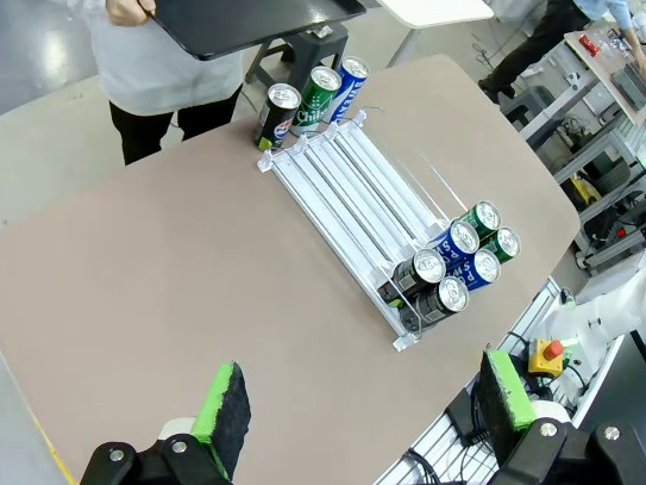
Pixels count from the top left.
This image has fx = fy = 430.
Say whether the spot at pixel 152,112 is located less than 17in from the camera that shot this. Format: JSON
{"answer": false}
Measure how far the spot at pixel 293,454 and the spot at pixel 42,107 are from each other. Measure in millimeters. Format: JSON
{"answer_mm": 1729}
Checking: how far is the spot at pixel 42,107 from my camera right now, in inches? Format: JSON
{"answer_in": 59}
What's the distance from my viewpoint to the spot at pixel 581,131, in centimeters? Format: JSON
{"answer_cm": 286}
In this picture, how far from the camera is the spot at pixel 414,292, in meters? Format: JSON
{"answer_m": 0.61}
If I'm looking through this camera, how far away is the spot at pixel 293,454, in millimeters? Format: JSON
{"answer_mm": 532}
